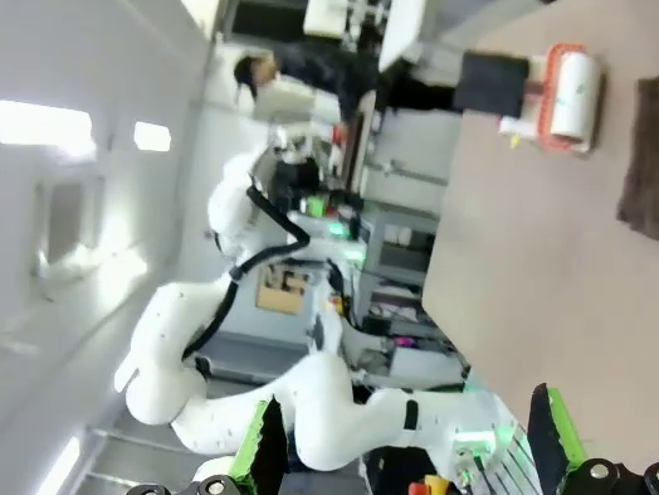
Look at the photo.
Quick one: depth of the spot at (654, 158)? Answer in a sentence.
The camera is 14.1 inches from the spot at (654, 158).
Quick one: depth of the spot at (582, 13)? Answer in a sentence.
The camera is 19.7 inches from the spot at (582, 13).
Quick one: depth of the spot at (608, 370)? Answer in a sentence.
The camera is 15.3 inches from the spot at (608, 370).
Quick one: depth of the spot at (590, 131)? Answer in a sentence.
The camera is 18.2 inches from the spot at (590, 131).
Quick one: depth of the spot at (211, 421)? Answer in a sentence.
The camera is 28.7 inches from the spot at (211, 421).
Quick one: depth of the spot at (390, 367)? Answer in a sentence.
The camera is 93.4 inches from the spot at (390, 367).
